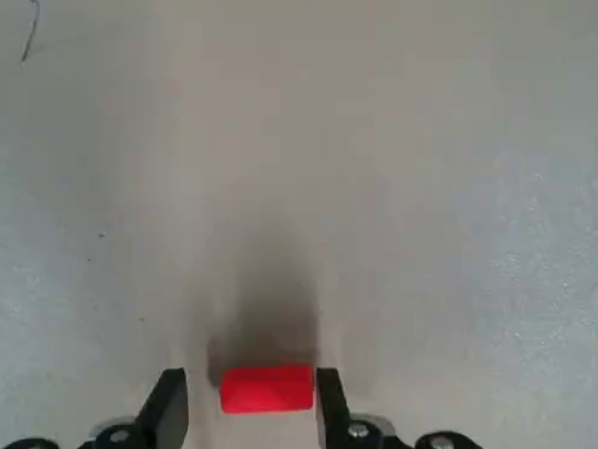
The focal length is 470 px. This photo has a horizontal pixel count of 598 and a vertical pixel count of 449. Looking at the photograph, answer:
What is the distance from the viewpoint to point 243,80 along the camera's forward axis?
0.503 ft

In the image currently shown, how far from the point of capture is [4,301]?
0.530ft

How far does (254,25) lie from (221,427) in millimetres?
140

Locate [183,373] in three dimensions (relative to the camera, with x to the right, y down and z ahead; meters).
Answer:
(-0.037, 0.048, 0.147)

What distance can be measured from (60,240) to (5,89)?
5.4cm

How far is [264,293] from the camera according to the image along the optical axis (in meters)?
0.161

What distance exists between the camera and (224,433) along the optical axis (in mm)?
166

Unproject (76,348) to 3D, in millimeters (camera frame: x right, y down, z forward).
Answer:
(-80, 45, 163)

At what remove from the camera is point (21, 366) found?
164 mm

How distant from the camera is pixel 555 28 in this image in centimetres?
15.1

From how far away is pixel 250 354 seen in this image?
163 mm

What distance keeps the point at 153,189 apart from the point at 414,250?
91 mm

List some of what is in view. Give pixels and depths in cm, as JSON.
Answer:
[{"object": "tiny red block", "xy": [265, 388], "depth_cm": 15.1}]

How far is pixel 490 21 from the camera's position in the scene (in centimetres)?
15.1

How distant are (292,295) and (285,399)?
0.034 metres
